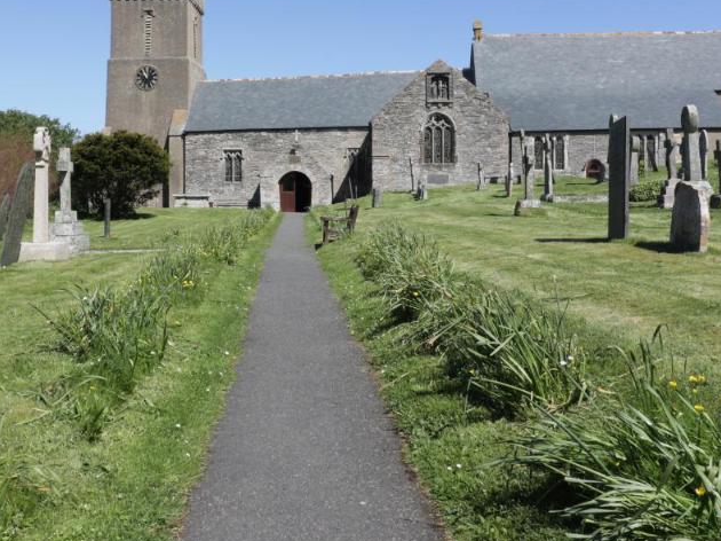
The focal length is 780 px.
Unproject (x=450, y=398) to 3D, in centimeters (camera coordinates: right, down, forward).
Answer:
(77, 111, 729)

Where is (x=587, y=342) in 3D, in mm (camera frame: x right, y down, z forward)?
(2175, 660, 8062)

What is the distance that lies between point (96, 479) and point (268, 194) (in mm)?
44215

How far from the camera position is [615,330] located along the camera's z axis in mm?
8543

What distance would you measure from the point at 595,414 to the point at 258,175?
44440 mm

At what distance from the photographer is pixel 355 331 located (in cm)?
1092

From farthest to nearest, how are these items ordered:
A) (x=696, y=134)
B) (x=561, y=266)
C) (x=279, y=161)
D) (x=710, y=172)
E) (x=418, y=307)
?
(x=279, y=161), (x=710, y=172), (x=696, y=134), (x=561, y=266), (x=418, y=307)

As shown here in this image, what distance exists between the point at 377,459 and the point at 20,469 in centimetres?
263

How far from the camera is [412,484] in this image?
19.1ft

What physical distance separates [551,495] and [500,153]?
41664 millimetres

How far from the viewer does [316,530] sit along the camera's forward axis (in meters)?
5.06

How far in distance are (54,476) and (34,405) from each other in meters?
1.63

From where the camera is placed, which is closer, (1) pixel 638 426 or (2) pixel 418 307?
(1) pixel 638 426

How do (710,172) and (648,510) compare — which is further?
(710,172)

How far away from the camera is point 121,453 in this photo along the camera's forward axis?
6051 mm

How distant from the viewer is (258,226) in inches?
1154

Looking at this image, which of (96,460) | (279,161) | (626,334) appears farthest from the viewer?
(279,161)

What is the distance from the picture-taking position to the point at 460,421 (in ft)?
22.0

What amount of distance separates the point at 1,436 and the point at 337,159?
4362cm

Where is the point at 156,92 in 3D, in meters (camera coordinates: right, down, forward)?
(-14.24, -12.36, 51.93)

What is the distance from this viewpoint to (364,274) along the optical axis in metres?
15.3

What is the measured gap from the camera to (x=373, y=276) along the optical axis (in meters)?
14.6

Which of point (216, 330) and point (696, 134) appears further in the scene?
point (696, 134)
